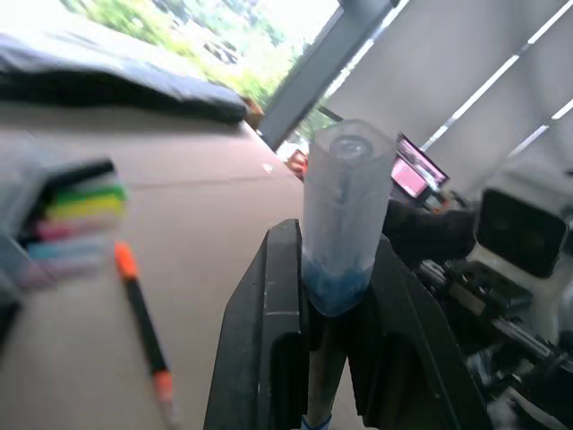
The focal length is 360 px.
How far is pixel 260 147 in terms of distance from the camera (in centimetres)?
72.4

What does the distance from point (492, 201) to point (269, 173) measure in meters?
0.498

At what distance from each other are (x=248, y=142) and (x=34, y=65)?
40.5cm

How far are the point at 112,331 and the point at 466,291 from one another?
0.219 m

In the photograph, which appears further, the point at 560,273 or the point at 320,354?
the point at 560,273

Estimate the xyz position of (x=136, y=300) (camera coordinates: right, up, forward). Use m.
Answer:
(-0.111, -0.062, 0.261)

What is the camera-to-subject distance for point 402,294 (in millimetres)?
65

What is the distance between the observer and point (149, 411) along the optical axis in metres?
0.212

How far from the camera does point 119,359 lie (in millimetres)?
223

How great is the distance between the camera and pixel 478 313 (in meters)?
0.187

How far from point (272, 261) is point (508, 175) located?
16.6cm

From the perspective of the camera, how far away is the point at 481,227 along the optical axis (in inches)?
7.36

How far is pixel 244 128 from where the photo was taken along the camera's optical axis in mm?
746

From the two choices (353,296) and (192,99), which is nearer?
(353,296)

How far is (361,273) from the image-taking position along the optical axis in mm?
64

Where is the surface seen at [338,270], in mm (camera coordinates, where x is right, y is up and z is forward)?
(9, -10, 63)

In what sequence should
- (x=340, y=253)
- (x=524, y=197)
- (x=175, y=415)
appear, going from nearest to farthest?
(x=340, y=253), (x=524, y=197), (x=175, y=415)

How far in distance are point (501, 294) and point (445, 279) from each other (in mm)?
28

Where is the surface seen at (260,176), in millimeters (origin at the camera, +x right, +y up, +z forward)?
(-44, 71, 612)

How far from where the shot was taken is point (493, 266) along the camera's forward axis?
7.42 inches

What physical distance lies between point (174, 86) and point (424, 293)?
55.1 centimetres

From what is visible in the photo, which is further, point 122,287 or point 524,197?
point 122,287

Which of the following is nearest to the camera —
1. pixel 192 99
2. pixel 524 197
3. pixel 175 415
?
pixel 524 197
